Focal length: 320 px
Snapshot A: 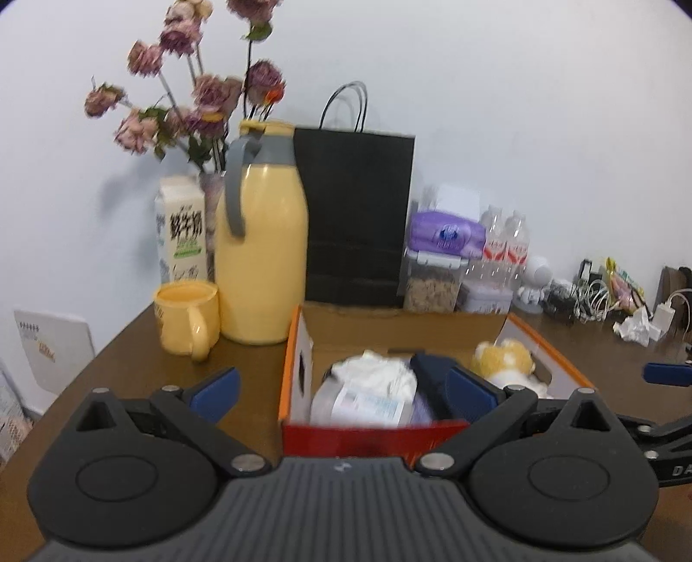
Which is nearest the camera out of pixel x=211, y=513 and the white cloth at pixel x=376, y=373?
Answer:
Pixel x=211, y=513
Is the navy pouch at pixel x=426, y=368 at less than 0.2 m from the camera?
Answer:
No
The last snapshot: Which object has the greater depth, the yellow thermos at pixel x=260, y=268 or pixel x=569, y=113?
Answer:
Pixel x=569, y=113
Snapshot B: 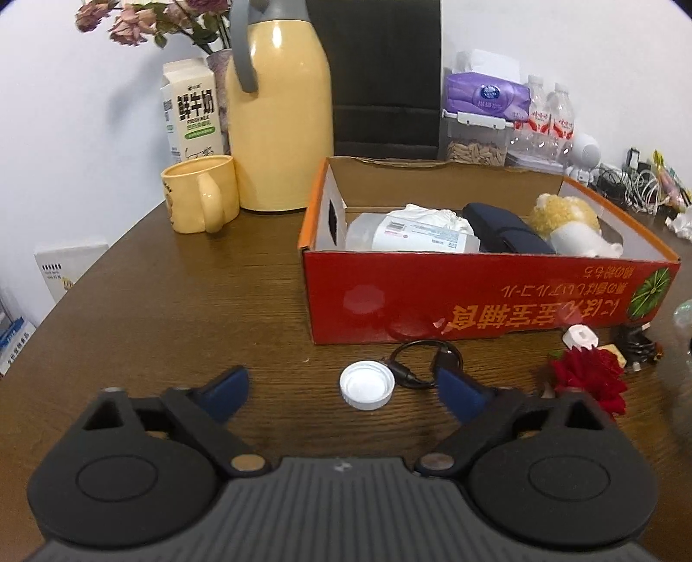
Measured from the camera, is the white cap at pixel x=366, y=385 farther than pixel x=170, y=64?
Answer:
No
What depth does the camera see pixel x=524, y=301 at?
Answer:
0.186 m
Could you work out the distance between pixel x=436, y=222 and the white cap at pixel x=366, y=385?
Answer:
0.170 m
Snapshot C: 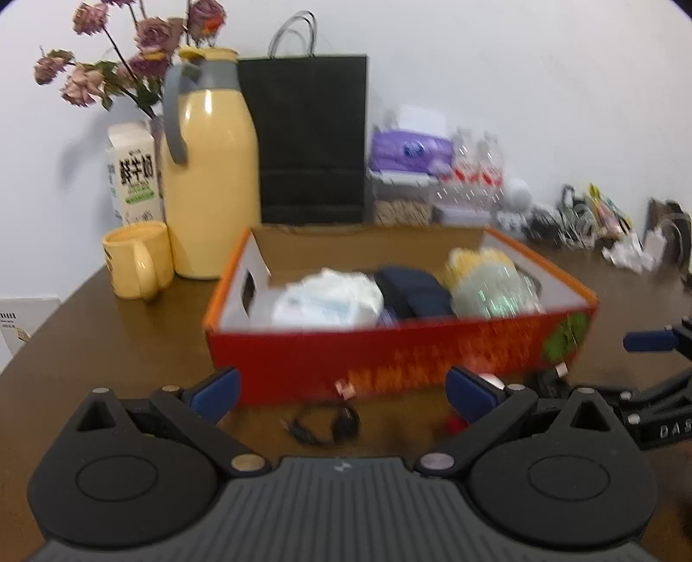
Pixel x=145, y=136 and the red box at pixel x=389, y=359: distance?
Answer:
0.498 m
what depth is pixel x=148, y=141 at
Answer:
0.407 m
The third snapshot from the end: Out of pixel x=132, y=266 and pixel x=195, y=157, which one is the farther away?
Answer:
Pixel x=132, y=266
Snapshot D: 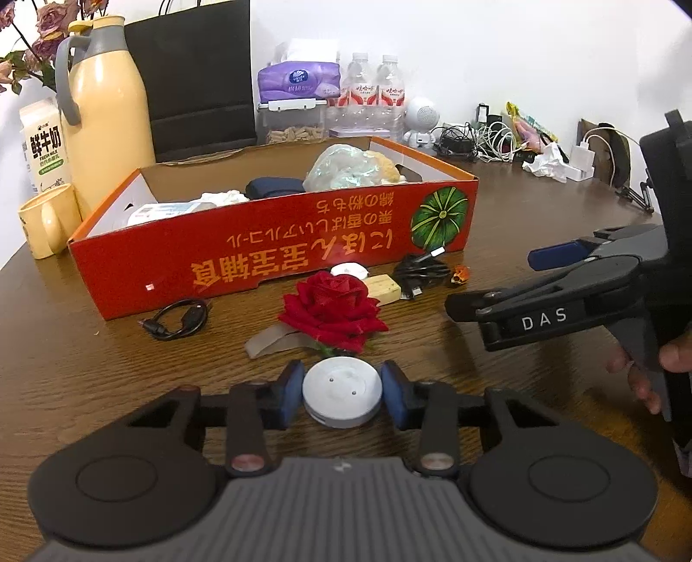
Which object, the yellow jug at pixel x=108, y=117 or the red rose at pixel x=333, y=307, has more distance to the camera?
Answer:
The yellow jug
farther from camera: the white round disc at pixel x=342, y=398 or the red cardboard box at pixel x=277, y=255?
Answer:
The red cardboard box
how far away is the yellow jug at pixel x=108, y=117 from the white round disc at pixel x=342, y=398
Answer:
0.435 m
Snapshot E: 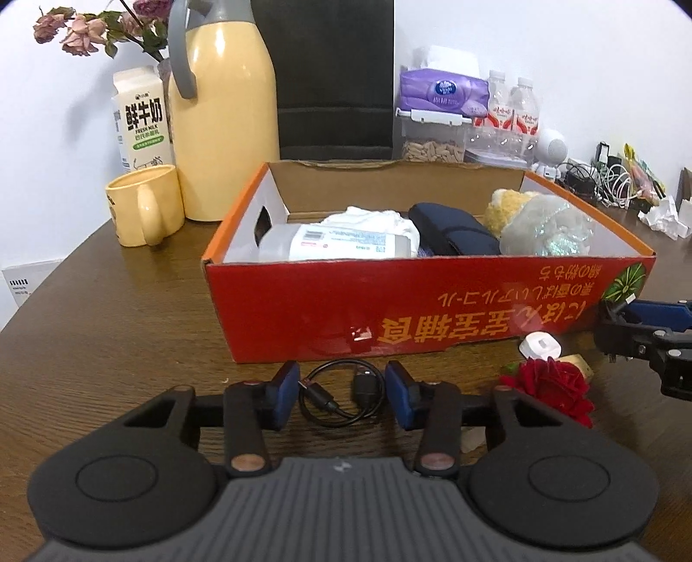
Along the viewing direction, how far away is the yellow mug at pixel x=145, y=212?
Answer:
0.276 m
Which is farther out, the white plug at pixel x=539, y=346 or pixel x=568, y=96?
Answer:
Pixel x=568, y=96
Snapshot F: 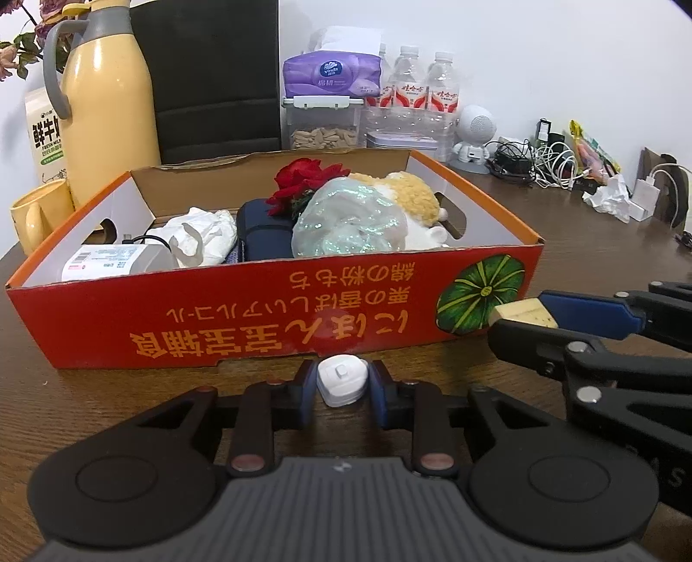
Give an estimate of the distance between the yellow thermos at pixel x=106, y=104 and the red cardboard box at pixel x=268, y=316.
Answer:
0.340 m
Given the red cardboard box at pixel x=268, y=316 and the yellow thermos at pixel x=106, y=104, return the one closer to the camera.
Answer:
The red cardboard box
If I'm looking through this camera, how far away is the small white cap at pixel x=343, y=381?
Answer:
0.149 m
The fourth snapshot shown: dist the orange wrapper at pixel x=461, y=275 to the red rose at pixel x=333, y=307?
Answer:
0.117 m
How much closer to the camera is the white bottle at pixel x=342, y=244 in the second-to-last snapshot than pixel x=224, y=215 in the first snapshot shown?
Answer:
0.233 m
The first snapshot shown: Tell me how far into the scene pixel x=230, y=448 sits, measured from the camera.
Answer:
0.064 m
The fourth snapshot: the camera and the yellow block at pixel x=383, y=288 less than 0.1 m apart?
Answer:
No
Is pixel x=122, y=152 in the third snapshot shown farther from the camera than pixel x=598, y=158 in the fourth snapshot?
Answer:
No
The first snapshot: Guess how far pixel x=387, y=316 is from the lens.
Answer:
0.446 m
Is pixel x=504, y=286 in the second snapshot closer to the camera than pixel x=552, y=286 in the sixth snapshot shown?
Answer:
Yes
